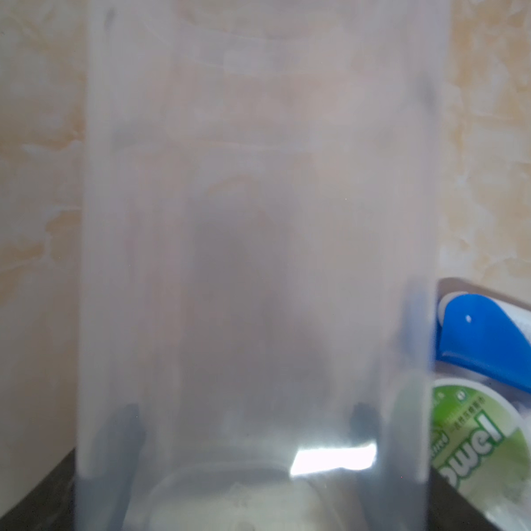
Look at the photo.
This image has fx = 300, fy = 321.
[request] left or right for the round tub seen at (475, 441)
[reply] right
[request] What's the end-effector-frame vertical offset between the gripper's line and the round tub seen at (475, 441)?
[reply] 0.2 inches down
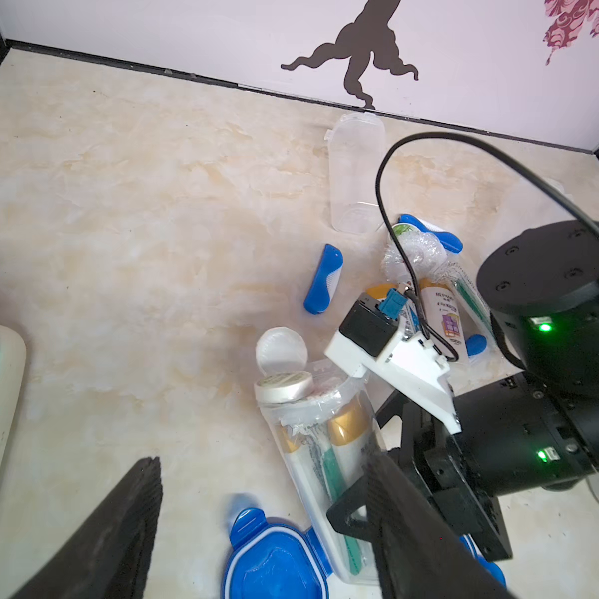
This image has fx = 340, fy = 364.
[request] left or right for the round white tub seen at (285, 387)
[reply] right
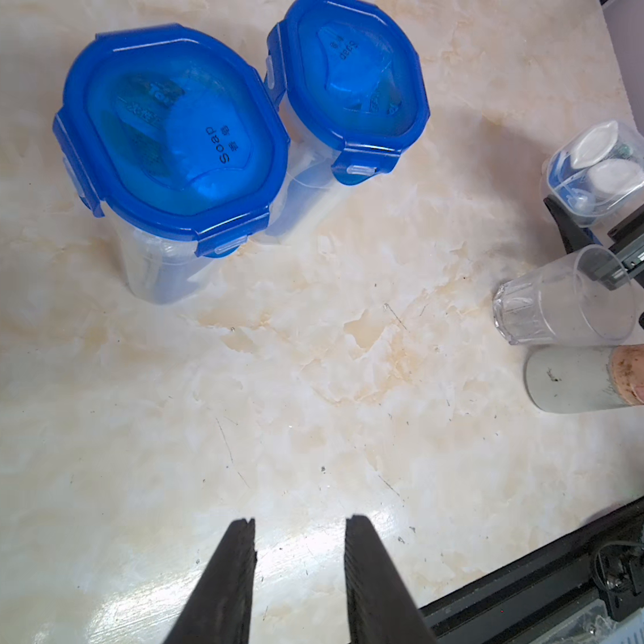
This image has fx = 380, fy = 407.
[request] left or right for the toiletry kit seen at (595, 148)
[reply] right
